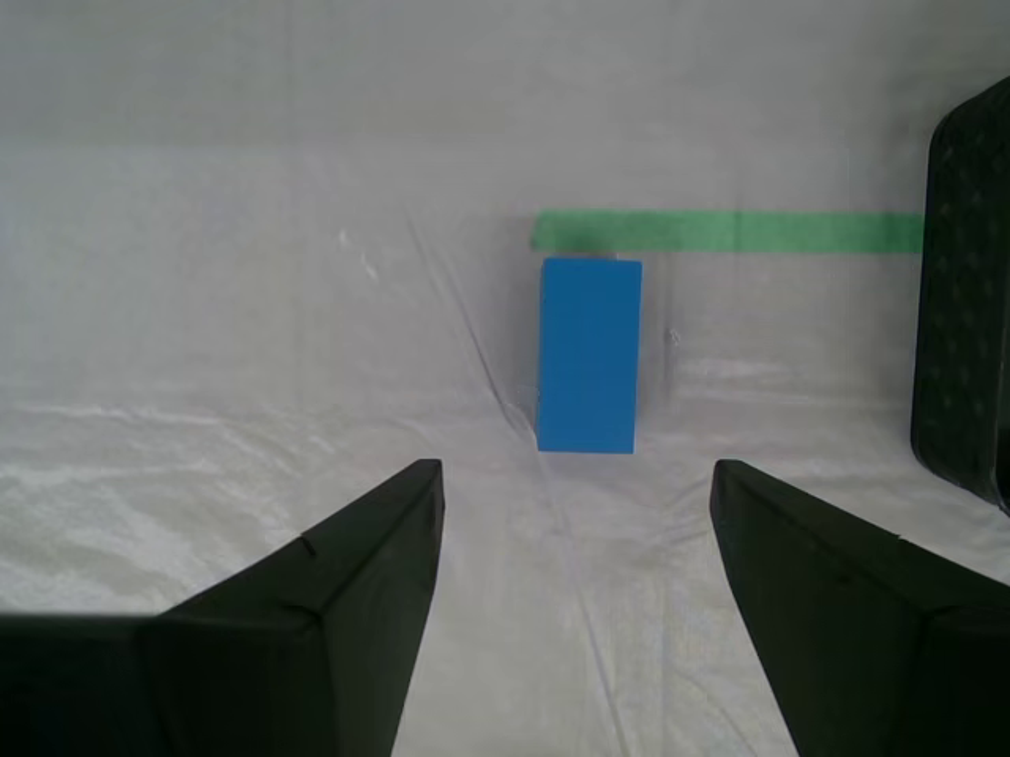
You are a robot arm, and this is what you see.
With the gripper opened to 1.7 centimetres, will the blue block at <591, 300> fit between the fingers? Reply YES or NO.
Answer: NO
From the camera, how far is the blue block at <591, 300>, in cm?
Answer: approximately 25.2 centimetres
